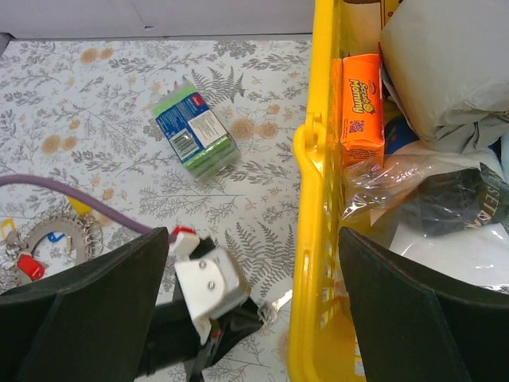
Operator: distance left right from fingers to the yellow plastic basket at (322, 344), in millimeters? Answer in a sentence.
Robot: In the left-right direction, the yellow plastic basket is displaced from the claw by 39 millimeters right.
Operator: The orange packet at (363, 142) is on the left or the right of the end effector? Answer in a sentence.
Robot: To reach the orange packet at (363, 142), the hand has to go right.
Operator: How far ahead of the fingertips, along the approach axis, is the orange packet at (363, 142), in millimeters? Answer in a sentence.
Robot: Along the gripper's pointing direction, the orange packet at (363, 142) lies ahead of the fingertips by 138 millimeters.
